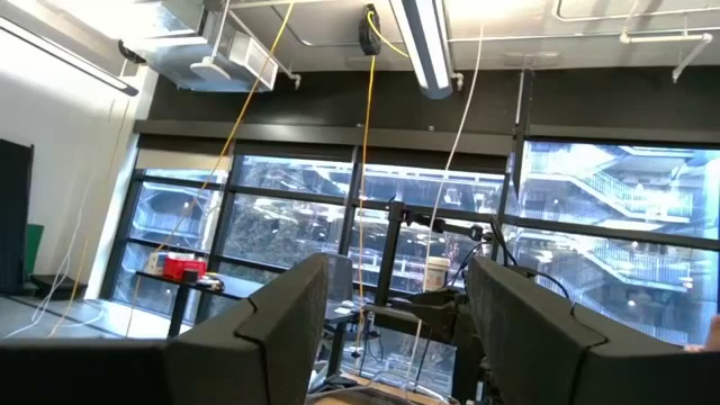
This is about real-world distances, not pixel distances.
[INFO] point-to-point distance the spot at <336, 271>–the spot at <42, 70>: 4.35 meters
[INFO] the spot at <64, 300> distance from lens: 4.18 meters
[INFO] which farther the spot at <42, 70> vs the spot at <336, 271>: The spot at <42, 70>
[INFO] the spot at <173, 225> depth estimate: 4.39 meters
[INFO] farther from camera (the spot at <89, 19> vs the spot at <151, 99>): The spot at <151, 99>
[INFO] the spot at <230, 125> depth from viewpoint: 4.26 meters
